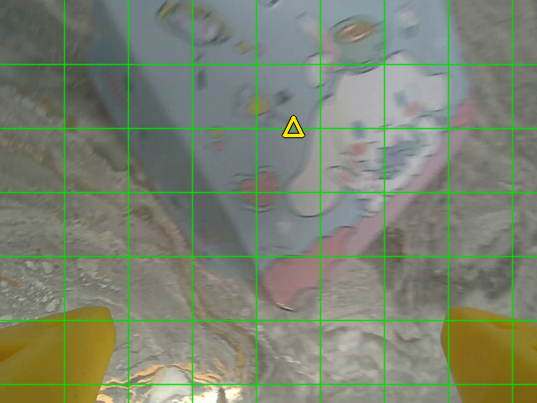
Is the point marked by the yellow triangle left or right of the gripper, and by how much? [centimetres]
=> 0.6cm right
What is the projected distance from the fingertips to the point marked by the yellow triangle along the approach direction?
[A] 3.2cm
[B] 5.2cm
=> B
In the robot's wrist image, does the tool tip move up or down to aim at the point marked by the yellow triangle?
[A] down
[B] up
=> B
